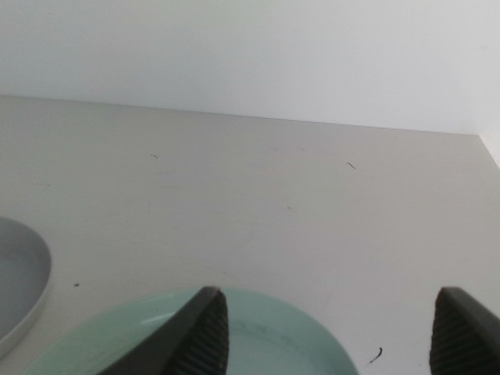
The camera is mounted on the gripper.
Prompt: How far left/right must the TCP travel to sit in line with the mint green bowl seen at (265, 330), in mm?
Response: My estimate is 35 mm to the left.

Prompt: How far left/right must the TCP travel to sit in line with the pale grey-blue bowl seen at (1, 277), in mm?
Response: My estimate is 226 mm to the left.

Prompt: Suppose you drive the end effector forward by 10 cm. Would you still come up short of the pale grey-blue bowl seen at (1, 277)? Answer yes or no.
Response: Yes

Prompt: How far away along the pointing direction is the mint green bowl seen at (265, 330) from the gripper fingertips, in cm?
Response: Something like 16.8 cm.

